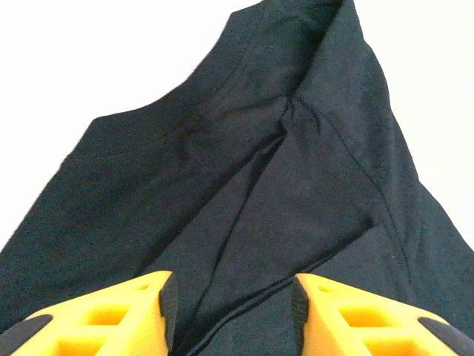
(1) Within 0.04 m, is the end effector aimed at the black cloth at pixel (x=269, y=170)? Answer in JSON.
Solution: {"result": true}
